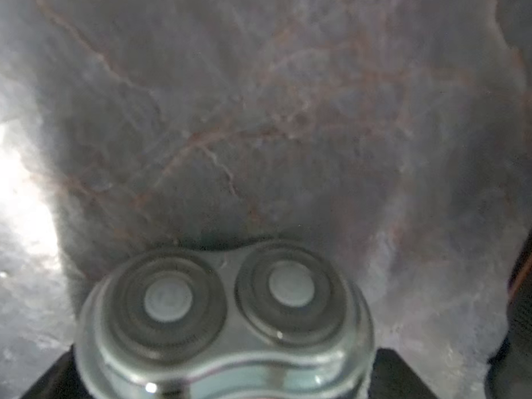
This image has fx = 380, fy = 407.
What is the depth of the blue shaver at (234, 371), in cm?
7.0
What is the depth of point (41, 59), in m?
0.061
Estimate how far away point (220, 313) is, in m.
0.071
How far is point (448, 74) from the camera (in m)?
0.075
